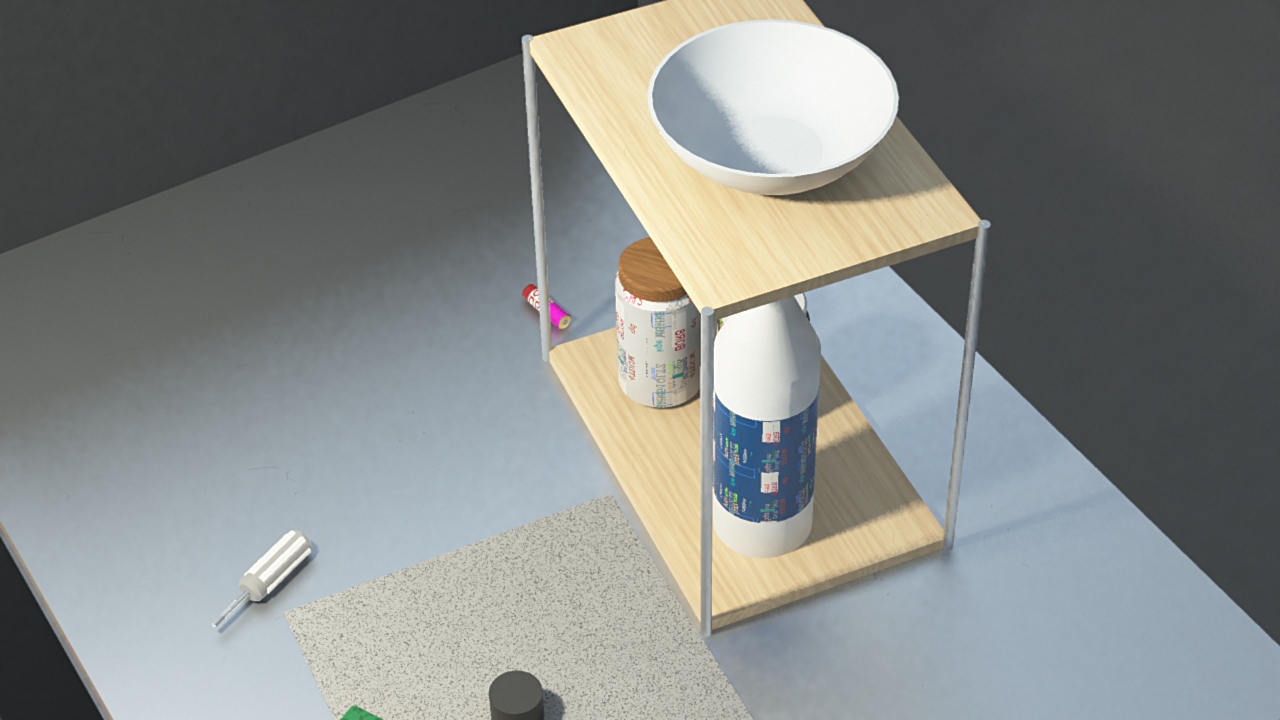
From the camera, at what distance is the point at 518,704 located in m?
1.689

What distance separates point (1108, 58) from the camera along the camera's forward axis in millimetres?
3765

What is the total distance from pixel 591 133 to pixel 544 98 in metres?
0.561

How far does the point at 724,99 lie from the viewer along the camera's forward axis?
1671 millimetres

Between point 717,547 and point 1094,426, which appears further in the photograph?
point 1094,426

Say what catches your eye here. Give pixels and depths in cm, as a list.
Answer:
- bottle [765, 429]: 170.5 cm
- battery [555, 309]: 199.6 cm

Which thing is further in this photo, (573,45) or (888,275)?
(888,275)

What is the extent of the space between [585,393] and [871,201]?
401 millimetres

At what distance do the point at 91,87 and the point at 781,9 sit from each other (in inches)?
24.59

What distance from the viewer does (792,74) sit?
5.498 feet

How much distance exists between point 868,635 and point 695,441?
8.88 inches

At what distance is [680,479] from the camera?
1.863 meters

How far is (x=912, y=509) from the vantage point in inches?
72.32

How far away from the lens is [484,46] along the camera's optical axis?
87.99 inches

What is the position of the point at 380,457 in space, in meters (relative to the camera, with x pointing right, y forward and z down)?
(-0.206, 1.900, 0.077)

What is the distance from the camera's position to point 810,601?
1.788 m

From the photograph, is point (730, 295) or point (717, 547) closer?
point (730, 295)

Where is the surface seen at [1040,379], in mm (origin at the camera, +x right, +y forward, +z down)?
(547, 3267, 27)
